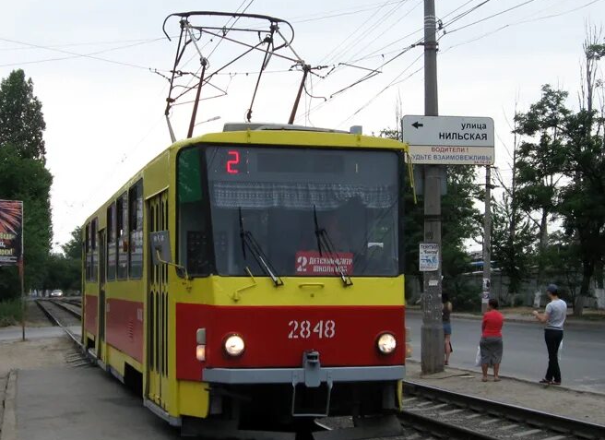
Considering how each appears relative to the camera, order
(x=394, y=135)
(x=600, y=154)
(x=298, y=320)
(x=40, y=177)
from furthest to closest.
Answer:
(x=40, y=177) → (x=394, y=135) → (x=600, y=154) → (x=298, y=320)

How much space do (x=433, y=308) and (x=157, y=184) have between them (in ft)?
29.6

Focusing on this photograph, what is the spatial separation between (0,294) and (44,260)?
507 cm

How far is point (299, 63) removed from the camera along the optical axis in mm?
14927

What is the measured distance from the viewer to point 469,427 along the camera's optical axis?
12689mm

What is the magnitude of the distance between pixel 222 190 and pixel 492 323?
9.08 metres

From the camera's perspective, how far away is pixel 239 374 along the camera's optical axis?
8960 millimetres

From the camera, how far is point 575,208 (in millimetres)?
38686

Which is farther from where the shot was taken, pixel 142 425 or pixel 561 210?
pixel 561 210

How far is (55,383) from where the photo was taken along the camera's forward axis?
1761 cm

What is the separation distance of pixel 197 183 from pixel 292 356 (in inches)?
74.7

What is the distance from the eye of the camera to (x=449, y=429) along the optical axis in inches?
456

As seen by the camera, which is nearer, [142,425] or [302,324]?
[302,324]

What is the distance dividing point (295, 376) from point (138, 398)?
6654 mm

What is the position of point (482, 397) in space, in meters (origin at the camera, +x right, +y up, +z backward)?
(2.84, -2.79, -15.45)

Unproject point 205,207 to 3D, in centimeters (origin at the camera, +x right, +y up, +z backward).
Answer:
(-94, 12, -930)

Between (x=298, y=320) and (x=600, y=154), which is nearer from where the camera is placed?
(x=298, y=320)

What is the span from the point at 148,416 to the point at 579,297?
36.2m

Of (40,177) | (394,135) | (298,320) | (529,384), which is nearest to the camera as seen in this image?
(298,320)

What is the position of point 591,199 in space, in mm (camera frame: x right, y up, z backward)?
(11507, 813, -39054)

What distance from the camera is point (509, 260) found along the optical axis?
175 ft

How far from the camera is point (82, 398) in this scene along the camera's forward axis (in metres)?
15.0

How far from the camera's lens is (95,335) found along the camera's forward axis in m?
19.3
